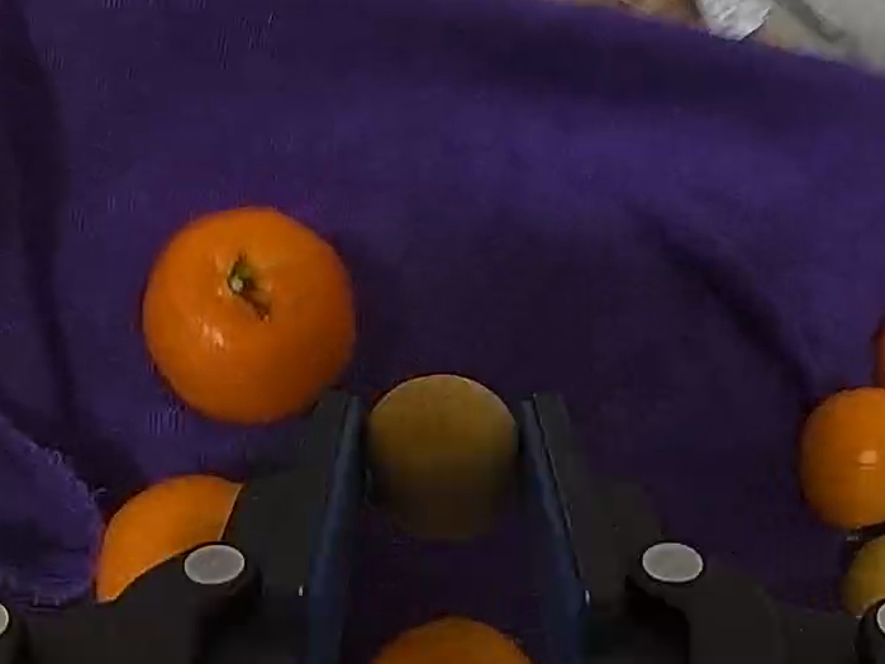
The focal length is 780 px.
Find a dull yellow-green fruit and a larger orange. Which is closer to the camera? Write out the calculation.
Dull yellow-green fruit: at (439, 434), depth ≈ 10.9 cm
Larger orange: at (250, 297), depth ≈ 13.5 cm
Compare the depths: 10.9 < 13.5
Answer: dull yellow-green fruit
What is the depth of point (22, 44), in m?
0.168
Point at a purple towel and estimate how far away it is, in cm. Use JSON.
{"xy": [665, 227], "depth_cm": 21.9}
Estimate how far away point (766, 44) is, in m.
0.237
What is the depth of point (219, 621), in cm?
6.9
